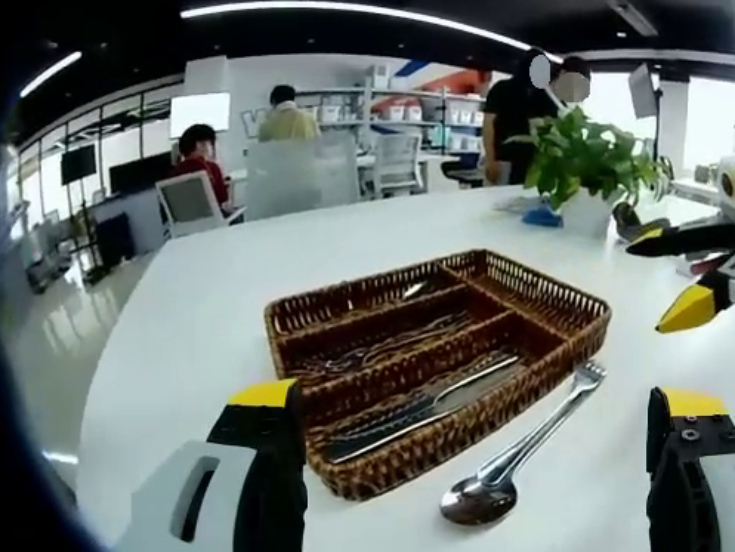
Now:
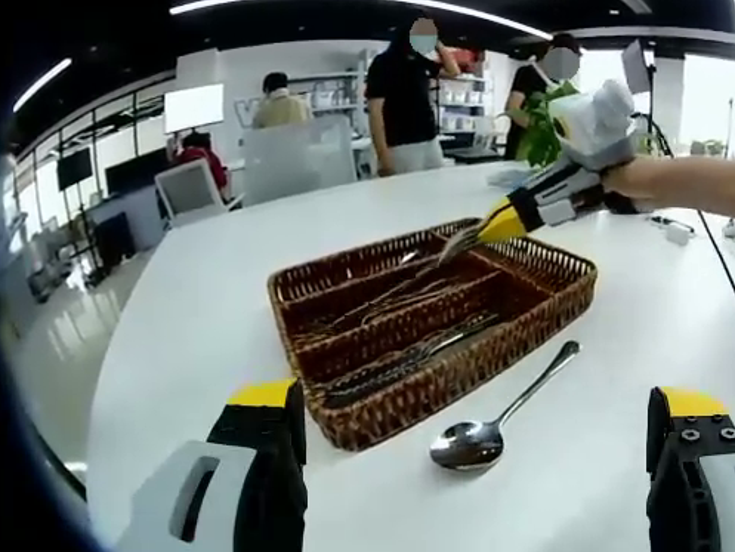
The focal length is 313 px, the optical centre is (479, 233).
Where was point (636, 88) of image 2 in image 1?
[642, 111]
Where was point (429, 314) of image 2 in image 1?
[435, 357]
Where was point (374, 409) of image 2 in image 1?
[379, 464]
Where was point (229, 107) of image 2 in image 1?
[236, 116]
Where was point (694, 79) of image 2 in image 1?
[698, 102]
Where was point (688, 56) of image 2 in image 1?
[692, 79]
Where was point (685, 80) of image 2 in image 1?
[689, 103]
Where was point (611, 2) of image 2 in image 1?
[618, 24]
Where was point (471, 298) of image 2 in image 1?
[479, 339]
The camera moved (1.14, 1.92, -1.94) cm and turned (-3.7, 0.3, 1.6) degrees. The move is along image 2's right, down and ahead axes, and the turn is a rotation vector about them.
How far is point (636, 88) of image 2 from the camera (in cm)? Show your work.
In image 1: (642, 111)
Lens distortion: too large to triangulate
Depth ≈ 186.5 cm
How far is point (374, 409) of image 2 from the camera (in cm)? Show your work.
In image 1: (379, 464)
Lens distortion: too large to triangulate
Depth ≈ 18.4 cm
